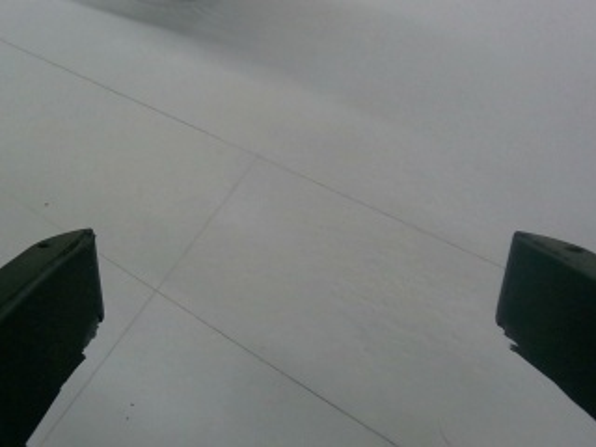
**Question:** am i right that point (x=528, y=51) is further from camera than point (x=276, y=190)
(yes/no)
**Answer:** yes

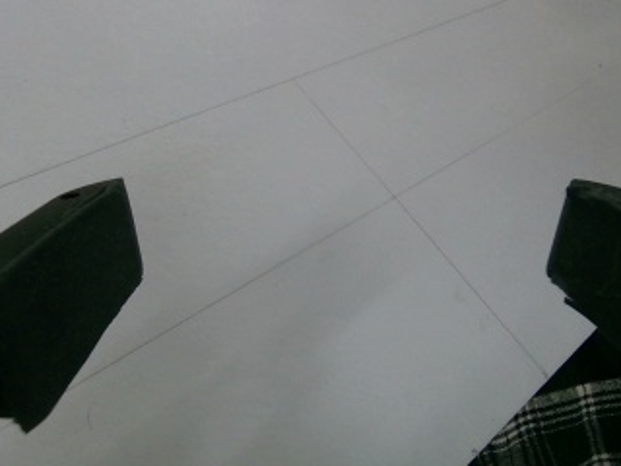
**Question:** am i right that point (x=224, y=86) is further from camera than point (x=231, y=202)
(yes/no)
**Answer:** yes

